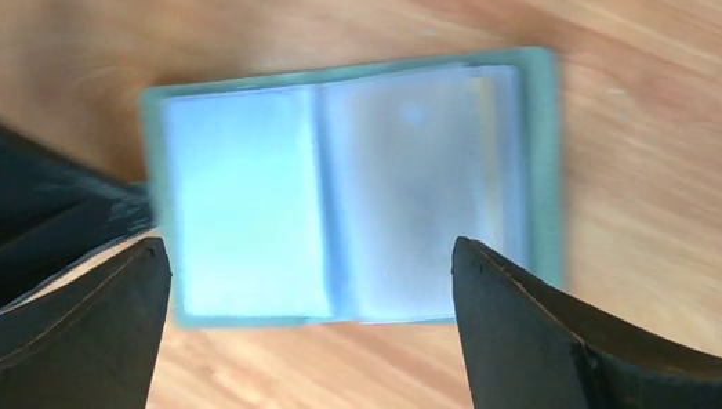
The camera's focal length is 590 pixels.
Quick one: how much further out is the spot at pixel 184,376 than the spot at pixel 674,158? 2.6 inches
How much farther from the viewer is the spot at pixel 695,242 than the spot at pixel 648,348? 5.3 inches
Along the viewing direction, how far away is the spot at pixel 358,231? 9.0 inches
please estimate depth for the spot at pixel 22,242 8.1 inches
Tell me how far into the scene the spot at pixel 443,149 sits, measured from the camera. 8.7 inches
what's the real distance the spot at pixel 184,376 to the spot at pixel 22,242 4.2 inches
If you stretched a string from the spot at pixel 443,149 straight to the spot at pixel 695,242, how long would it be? 3.7 inches
